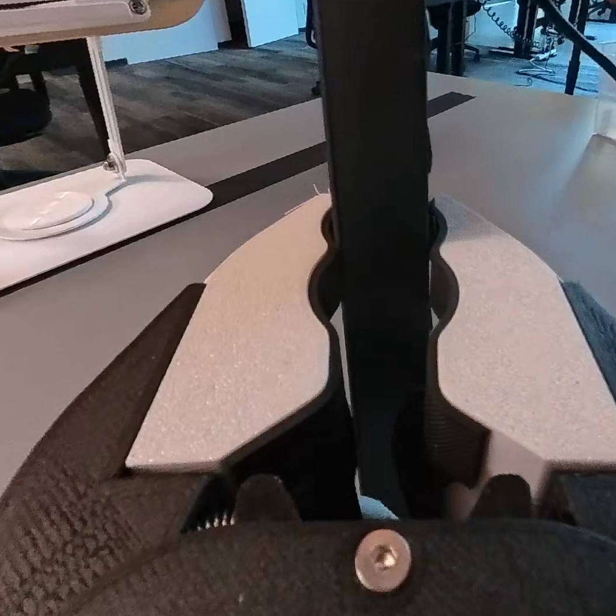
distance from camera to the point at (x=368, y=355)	12 cm.
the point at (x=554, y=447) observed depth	6 cm.
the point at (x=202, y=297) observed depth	10 cm.
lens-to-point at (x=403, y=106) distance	8 cm.
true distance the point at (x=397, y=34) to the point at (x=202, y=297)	6 cm.
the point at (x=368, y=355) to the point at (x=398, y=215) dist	4 cm.
